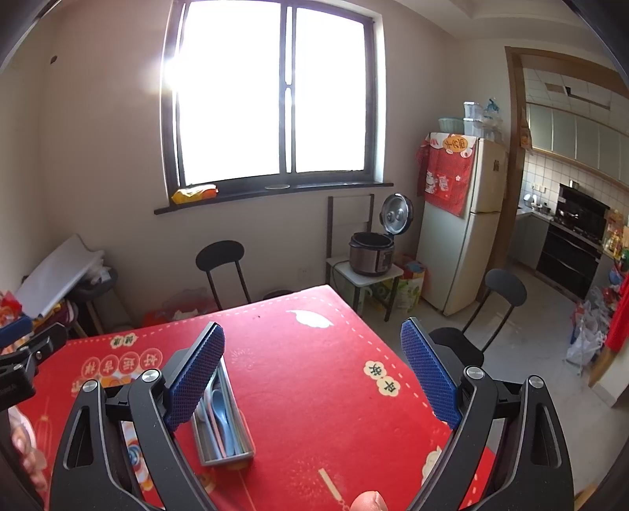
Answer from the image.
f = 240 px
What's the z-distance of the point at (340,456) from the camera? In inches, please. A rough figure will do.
approximately 13 inches
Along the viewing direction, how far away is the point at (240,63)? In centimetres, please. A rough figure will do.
approximately 103 centimetres
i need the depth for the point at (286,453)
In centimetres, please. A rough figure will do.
approximately 34 centimetres
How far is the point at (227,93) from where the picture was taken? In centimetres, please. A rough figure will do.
approximately 110 centimetres
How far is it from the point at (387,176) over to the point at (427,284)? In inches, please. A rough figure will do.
approximately 37 inches
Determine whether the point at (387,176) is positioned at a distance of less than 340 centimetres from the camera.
yep
